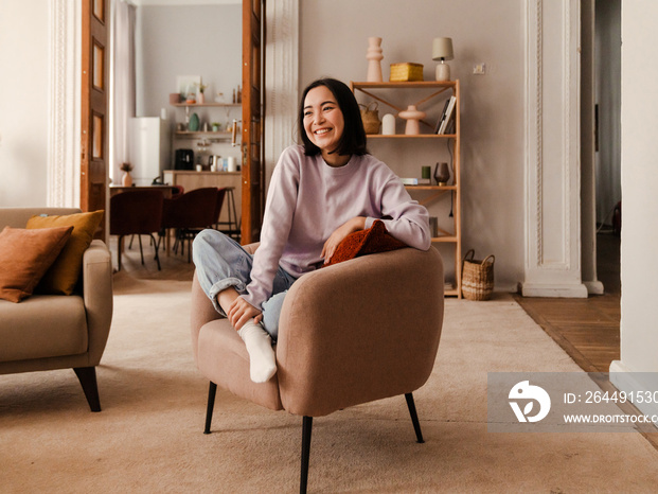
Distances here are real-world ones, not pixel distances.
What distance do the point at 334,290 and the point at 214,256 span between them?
1.65ft

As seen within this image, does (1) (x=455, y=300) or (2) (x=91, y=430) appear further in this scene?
(1) (x=455, y=300)

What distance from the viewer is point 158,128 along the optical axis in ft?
30.5

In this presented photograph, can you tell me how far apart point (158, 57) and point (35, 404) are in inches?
326

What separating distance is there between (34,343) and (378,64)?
3416mm

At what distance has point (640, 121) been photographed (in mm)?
2277

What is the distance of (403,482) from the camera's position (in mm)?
1736

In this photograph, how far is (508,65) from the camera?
4957 millimetres

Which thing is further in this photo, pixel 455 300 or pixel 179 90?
pixel 179 90

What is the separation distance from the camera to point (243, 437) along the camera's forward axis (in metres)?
2.04

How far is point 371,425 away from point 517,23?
382 centimetres

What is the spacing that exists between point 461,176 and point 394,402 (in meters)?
3.00

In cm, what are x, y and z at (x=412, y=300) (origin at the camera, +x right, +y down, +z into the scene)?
(23, 14, 176)

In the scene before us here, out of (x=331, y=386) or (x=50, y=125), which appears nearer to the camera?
(x=331, y=386)

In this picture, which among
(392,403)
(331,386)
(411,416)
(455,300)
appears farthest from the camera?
(455,300)

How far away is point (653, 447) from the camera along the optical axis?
197cm

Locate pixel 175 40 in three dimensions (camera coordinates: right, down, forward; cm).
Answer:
(-230, -308, 970)

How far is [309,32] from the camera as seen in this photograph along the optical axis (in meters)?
5.08

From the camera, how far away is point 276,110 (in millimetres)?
5155

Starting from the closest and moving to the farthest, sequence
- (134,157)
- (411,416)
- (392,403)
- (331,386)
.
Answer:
1. (331,386)
2. (411,416)
3. (392,403)
4. (134,157)

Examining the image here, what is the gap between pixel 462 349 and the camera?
3205 millimetres

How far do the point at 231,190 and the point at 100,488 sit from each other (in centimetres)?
715

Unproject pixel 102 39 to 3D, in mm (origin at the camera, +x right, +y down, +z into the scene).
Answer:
(-1724, -1575, 4926)
